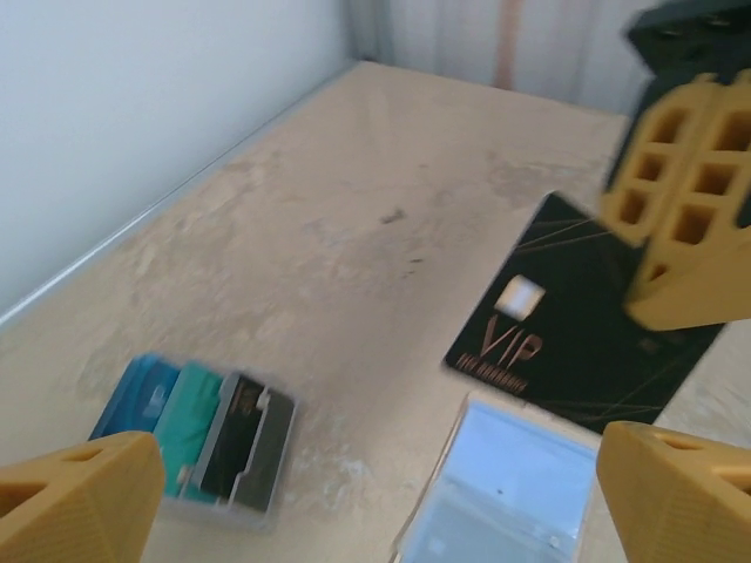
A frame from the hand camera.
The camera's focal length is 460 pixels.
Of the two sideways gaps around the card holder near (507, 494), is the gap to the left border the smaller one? no
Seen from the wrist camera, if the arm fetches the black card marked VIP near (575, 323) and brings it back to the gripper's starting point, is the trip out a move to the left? no
